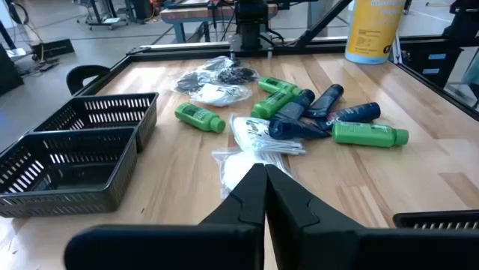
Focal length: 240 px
(1) how wide is the green tube at (202, 118), more than 0.06m? Reply YES or NO.
Solution: NO
(2) How far from the camera would you say the white packet at (220, 96) is?
Solution: 0.483m
(3) If I drew a straight line from the green tube at (202, 118) to the white packet at (220, 96), how long would it be?
Solution: 0.094m
